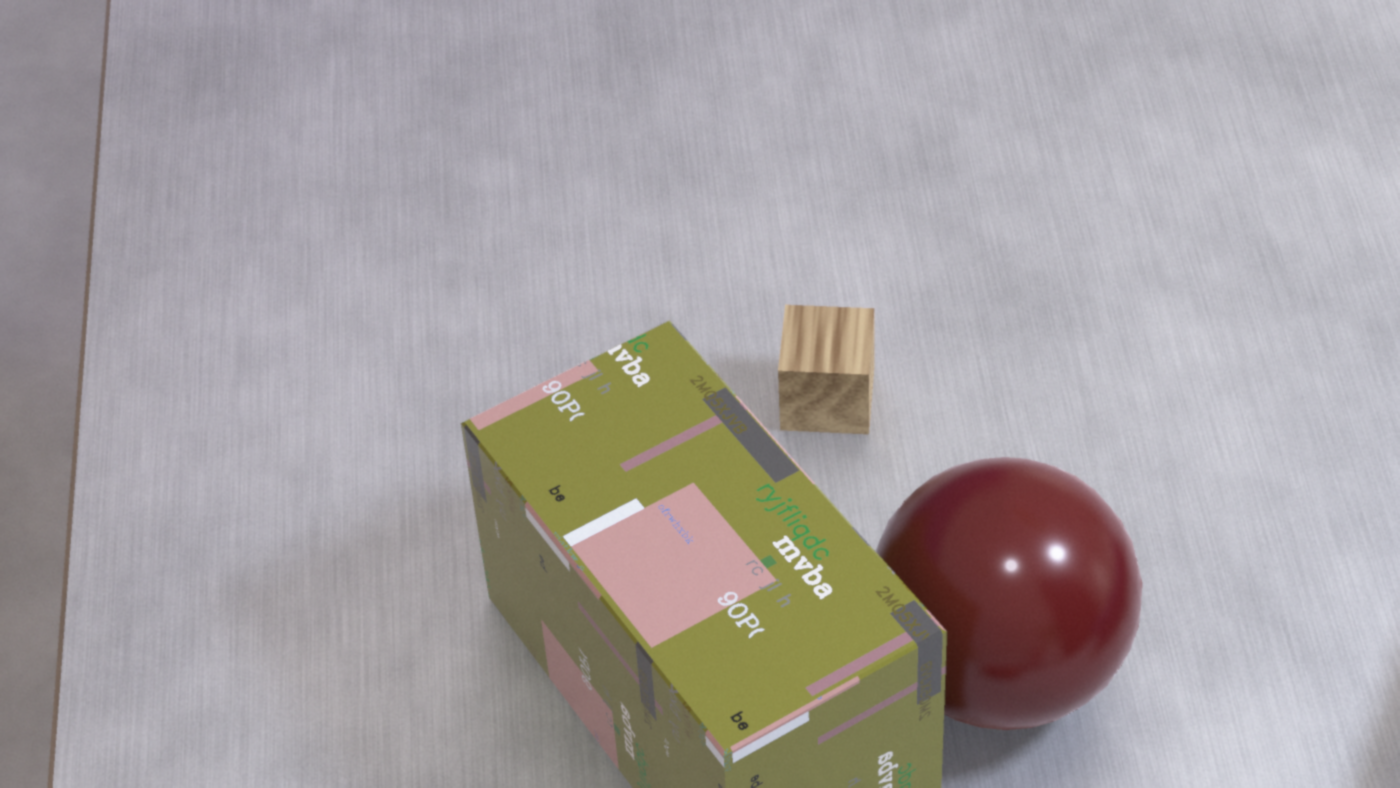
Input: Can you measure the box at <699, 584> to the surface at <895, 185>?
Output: Roughly 237 millimetres in a straight line.
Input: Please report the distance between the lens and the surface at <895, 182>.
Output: Looks like 899 millimetres.
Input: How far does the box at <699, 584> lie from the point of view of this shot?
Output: Looks like 699 millimetres.
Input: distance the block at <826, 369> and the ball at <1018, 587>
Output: About 125 millimetres, straight-line.
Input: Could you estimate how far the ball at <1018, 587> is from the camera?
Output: I'd estimate 708 millimetres.
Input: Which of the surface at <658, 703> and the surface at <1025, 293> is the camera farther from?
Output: The surface at <1025, 293> is the more distant one.
